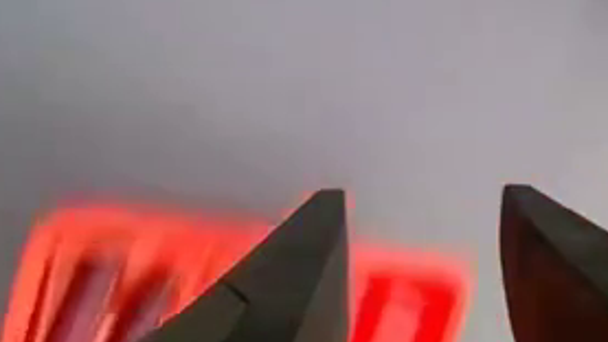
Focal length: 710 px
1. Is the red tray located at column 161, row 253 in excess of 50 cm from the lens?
nope
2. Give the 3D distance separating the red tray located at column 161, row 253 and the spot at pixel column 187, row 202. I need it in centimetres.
about 1.6 cm
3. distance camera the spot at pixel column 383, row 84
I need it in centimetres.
about 23.1 cm
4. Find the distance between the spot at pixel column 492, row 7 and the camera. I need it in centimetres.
about 23.9 cm
